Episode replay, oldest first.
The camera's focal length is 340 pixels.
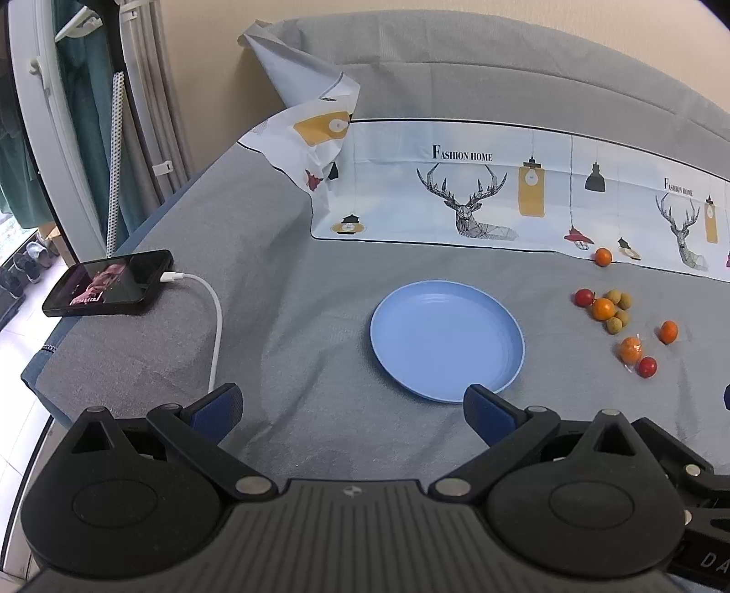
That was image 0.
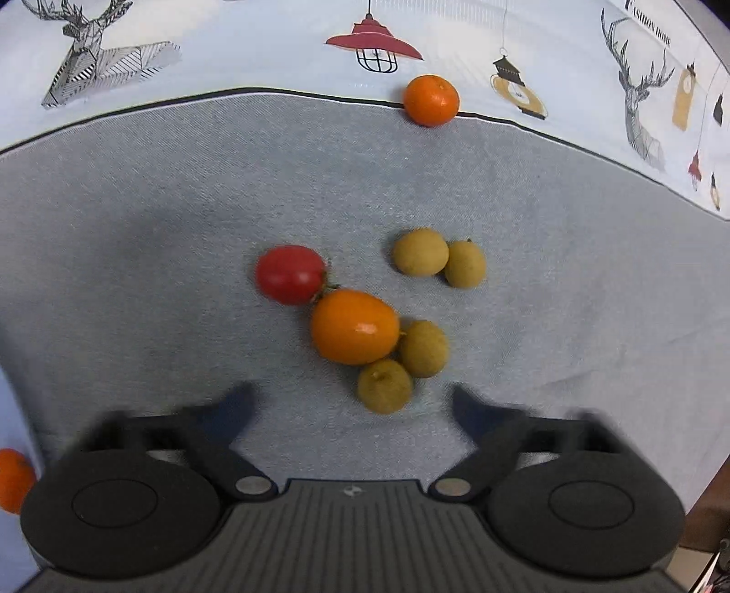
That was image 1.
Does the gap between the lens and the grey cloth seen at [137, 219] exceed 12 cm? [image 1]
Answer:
Yep.
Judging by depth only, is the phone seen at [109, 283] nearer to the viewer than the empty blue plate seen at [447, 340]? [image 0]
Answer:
Yep.
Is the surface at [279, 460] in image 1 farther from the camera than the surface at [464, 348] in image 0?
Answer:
Nope.
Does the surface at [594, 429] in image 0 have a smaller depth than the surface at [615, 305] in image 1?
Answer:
Yep.
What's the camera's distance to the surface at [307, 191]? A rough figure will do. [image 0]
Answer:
Roughly 56 cm.
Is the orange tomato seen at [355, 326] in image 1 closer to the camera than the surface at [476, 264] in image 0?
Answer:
Yep.
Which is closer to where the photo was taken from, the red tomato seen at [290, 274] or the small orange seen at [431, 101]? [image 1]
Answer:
The red tomato.
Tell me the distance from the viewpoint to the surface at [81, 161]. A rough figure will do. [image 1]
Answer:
Roughly 15 cm.
